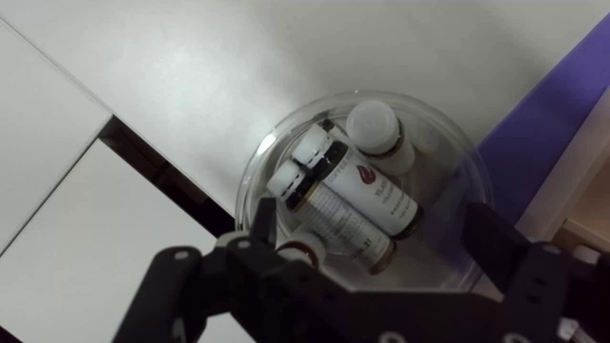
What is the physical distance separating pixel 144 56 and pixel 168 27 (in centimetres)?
2.4

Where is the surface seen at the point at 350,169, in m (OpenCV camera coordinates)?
(0.022, -0.002, 0.172)

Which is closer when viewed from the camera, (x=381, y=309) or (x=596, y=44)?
(x=381, y=309)

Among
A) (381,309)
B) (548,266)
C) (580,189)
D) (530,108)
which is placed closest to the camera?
(381,309)

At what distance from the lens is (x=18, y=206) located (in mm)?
243

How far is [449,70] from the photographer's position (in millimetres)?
220

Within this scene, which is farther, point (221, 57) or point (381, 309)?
point (221, 57)

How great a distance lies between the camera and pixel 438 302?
9.2cm

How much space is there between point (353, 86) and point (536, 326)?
0.572 ft

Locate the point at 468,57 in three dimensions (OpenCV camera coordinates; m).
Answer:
(0.101, -0.073, 0.219)

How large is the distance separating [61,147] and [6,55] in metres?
0.067

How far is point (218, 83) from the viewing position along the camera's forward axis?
0.739 ft

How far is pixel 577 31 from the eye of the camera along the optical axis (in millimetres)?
215

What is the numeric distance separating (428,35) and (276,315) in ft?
0.633

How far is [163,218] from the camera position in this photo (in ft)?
0.792

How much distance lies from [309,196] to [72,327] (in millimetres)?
219

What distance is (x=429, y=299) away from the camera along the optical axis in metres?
0.093

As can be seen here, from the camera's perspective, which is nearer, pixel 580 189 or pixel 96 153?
pixel 580 189

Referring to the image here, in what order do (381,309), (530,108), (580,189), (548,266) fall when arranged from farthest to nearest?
(530,108)
(580,189)
(548,266)
(381,309)

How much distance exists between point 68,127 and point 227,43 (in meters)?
0.121

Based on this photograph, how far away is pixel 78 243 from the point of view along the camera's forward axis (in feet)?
0.808

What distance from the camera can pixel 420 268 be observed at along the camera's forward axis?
0.236 m

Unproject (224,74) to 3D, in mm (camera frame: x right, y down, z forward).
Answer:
(-53, -64, 224)
